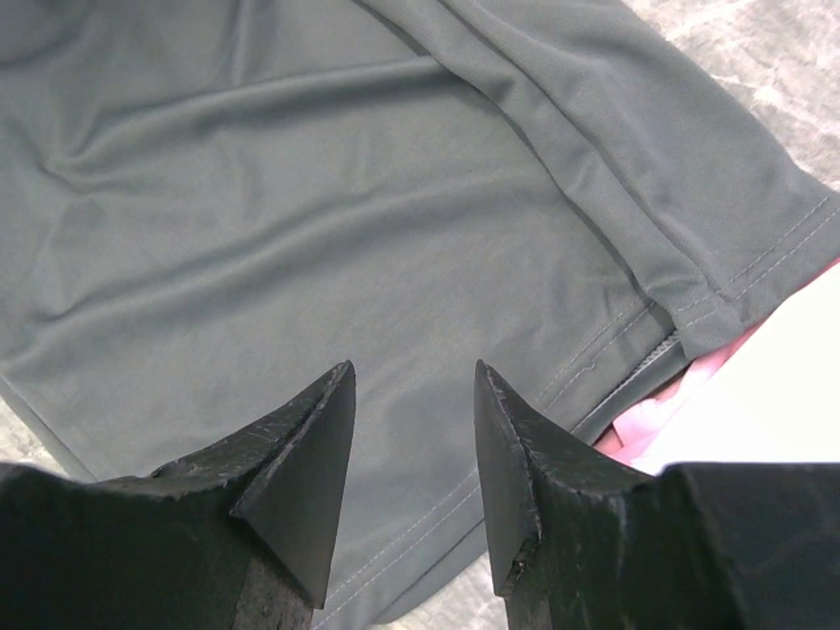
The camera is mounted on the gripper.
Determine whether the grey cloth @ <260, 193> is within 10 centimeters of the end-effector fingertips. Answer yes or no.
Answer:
no
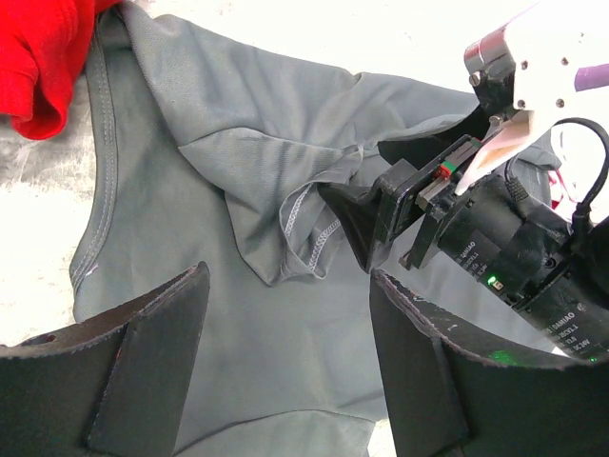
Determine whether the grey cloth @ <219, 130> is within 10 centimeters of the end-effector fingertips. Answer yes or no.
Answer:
no
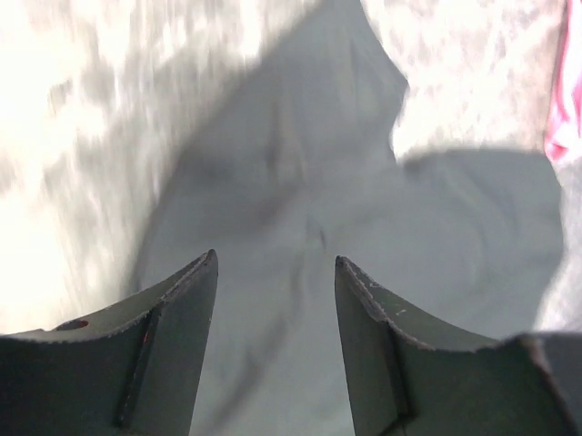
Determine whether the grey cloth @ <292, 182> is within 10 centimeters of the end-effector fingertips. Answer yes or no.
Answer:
no
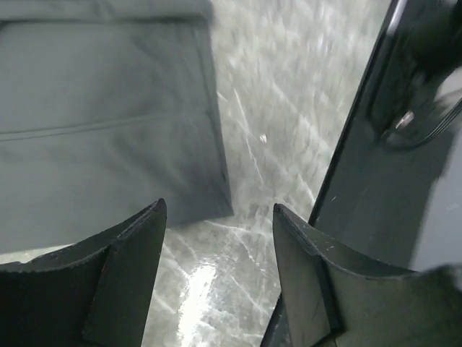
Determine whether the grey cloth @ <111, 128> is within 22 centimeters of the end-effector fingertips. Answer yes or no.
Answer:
yes
